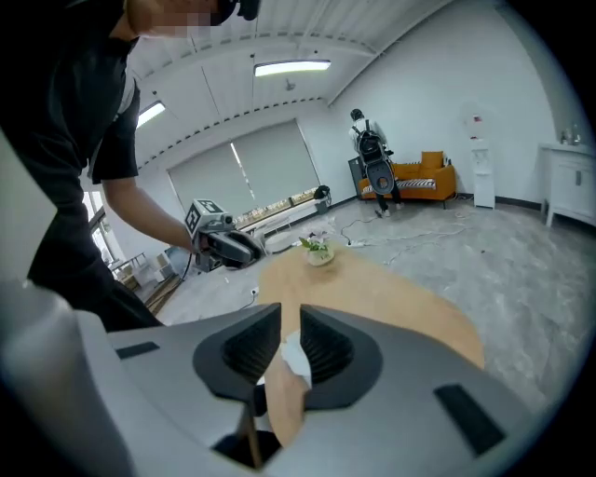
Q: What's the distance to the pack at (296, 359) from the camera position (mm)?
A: 262 millimetres
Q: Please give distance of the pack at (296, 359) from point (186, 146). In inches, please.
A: 150.8 inches
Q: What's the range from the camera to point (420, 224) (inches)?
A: 52.0 inches
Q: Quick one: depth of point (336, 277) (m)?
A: 0.509 metres
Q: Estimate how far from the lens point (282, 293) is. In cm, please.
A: 53.4 centimetres
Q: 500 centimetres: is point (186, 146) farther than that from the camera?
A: no
